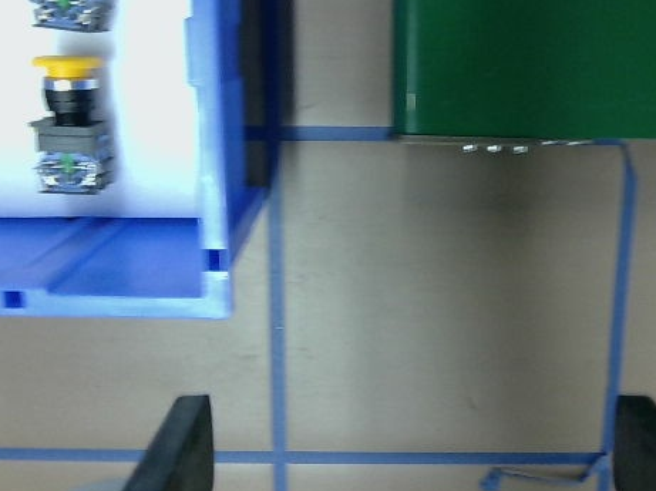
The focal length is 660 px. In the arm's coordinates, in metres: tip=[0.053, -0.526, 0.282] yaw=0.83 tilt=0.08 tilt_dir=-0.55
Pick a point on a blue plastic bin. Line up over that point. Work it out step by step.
Blue plastic bin: at (87, 265)
Spot straight below the gripper: (380, 178)
Offset right in the image ≈ -0.162 m
Offset up in the image ≈ -0.029 m
Image right, in the arm's axes = (cos(yaw), sin(yaw)) = (cos(0.83), sin(0.83)) = (0.675, 0.738)
Image up, in the arm's axes = (-sin(yaw), cos(yaw)) = (-0.738, 0.675)
Move = offset right × image right + offset up × image up = -0.162 × (0.675, 0.738) + (-0.029) × (-0.738, 0.675) = (-0.088, -0.139) m
New position = tip + move = (0.053, -0.526) + (-0.088, -0.139) = (-0.035, -0.665) m
Length of the move = √((-0.088)² + (-0.139)²) = 0.165 m
Lined up before the move (within 0.02 m)? 0.165 ≥ 0.02, so no
